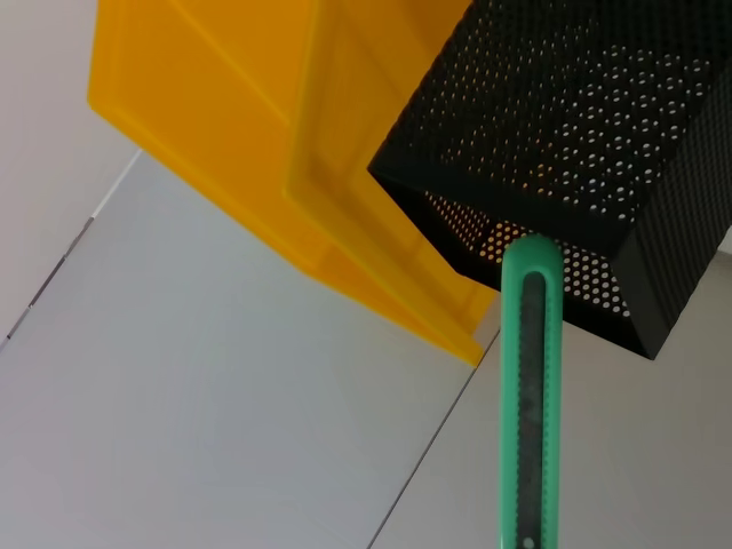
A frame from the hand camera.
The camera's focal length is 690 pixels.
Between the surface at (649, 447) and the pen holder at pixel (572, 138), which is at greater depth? surface at (649, 447)
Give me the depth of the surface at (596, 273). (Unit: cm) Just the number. 21.6
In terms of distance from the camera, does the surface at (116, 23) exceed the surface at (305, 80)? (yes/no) yes
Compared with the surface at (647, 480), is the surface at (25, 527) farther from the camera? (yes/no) yes
